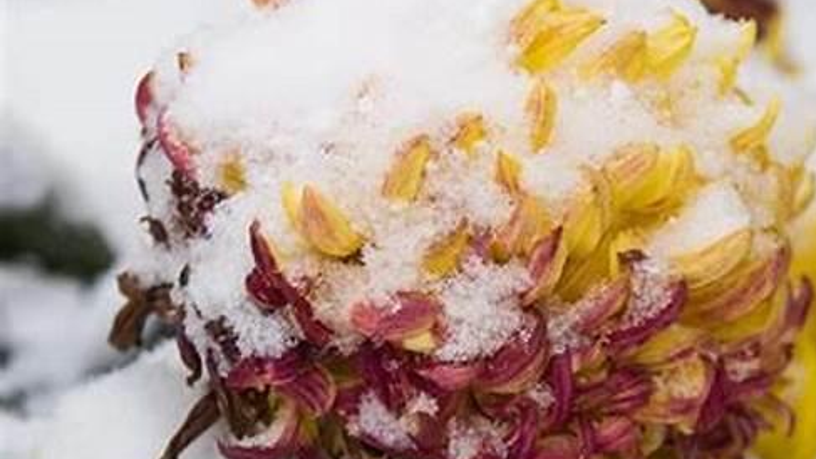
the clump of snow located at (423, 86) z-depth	39.3 centimeters
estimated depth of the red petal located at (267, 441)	39.7 centimeters
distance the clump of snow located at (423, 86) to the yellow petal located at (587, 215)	2.4 centimeters
